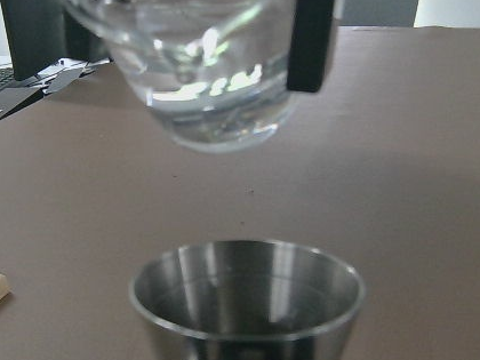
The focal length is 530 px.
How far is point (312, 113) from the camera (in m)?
0.739
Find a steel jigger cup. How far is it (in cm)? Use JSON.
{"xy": [248, 319], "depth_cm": 12.8}
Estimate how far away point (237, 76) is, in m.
0.109
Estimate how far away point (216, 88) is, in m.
0.110
